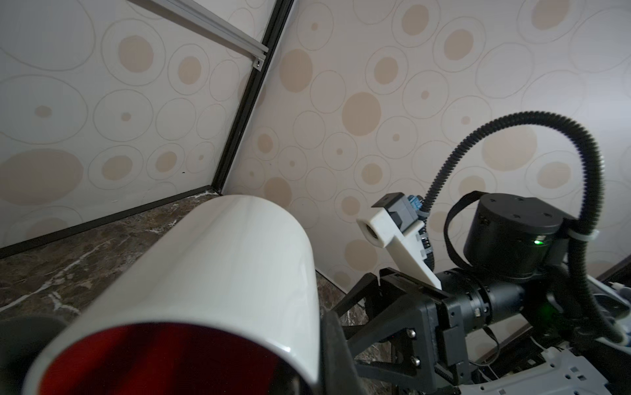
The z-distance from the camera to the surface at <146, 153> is fifty-one centimetres.
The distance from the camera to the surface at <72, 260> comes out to thirty-eight centimetres.
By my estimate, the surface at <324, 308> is fifty-eight centimetres from the camera.
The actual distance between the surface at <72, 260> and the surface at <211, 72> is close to forty-five centimetres.
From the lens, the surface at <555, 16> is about forty-four centimetres away.
